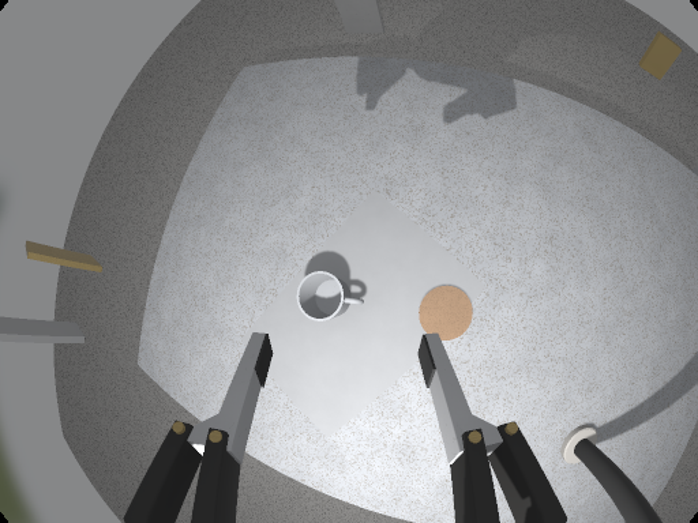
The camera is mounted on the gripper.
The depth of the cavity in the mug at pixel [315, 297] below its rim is 6.6 cm.
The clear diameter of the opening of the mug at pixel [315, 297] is 7.6 cm.
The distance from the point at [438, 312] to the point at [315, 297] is 23.3 cm.
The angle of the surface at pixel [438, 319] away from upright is 90°.
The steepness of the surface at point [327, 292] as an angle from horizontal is 1°.
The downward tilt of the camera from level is 73°.
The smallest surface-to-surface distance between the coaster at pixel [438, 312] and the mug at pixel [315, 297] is 10.0 cm.
